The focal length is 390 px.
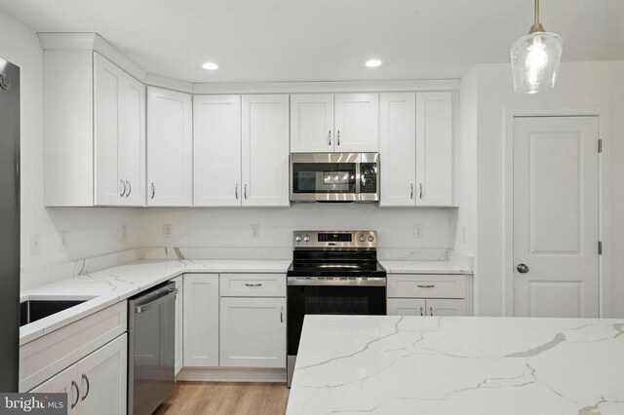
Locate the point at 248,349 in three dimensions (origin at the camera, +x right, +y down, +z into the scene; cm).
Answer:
(-48, 107, 292)

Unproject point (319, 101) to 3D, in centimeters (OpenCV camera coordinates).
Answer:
(6, -87, 318)

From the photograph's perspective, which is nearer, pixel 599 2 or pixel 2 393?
pixel 2 393

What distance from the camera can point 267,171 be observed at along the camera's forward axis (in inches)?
127

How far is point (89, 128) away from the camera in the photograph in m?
2.34

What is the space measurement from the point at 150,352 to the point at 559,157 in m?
3.00

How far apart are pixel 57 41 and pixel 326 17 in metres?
1.61

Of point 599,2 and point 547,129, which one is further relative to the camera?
point 547,129

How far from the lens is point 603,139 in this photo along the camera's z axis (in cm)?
268

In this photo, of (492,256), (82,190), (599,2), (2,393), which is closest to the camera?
(2,393)

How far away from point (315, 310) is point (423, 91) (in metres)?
1.93

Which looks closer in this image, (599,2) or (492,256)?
(599,2)

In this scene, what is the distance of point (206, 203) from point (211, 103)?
0.83 m

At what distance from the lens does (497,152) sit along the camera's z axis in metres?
2.76

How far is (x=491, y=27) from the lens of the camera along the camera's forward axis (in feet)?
7.33

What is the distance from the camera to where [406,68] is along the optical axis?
9.46 ft

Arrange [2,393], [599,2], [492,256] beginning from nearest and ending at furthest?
[2,393]
[599,2]
[492,256]

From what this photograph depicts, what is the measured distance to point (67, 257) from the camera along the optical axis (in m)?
2.52

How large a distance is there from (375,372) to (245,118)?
2620 millimetres

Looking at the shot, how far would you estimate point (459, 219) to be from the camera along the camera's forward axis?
10.2 feet

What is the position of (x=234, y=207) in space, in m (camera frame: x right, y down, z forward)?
(-0.66, 0.00, 3.29)

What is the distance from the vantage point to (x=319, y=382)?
3.02 ft

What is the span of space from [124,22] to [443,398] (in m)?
2.40
